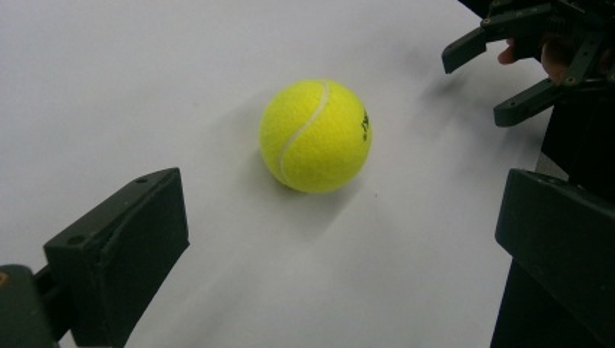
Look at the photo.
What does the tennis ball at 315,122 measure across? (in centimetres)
6.0

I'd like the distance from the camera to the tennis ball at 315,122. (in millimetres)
158

